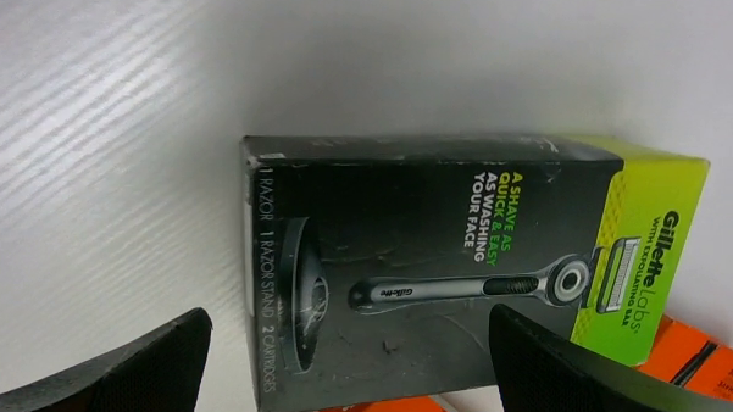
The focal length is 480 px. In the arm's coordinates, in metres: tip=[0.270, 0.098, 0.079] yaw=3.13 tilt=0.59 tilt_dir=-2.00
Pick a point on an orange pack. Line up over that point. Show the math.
Orange pack: at (688, 358)
Where the gripper would land: (331, 293)
Offset right in the image ≈ 0.220 m
Offset up in the image ≈ -0.084 m
Image right, in the arm's axes = (cos(yaw), sin(yaw)) = (cos(3.13), sin(3.13)) = (-1.000, 0.012)
Image up, in the arm's axes = (-sin(yaw), cos(yaw)) = (-0.012, -1.000)
Move = offset right × image right + offset up × image up = 0.220 × (-1.000, 0.012) + (-0.084) × (-0.012, -1.000) = (-0.219, 0.087) m
Target = tip + move = (0.270, 0.098) + (-0.219, 0.087) = (0.051, 0.185) m
Distance to move = √((-0.219)² + 0.087²) = 0.236 m
Lined up already (within 0.02 m)? 0.236 ≥ 0.02, so no
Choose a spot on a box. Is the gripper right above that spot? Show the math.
Box: at (387, 243)
Where the gripper would land: (331, 293)
Offset right in the image ≈ 0.020 m
Offset up in the image ≈ 0.016 m
Image right, in the arm's axes = (cos(yaw), sin(yaw)) = (cos(3.13), sin(3.13)) = (-1.000, 0.012)
Image up, in the arm's axes = (-sin(yaw), cos(yaw)) = (-0.012, -1.000)
Move = offset right × image right + offset up × image up = 0.020 × (-1.000, 0.012) + 0.016 × (-0.012, -1.000) = (-0.020, -0.016) m
Target = tip + move = (0.270, 0.098) + (-0.020, -0.016) = (0.250, 0.082) m
Distance to move = √((-0.020)² + (-0.016)²) = 0.026 m
Lined up (within 0.02 m)? 0.026 ≥ 0.02, so no
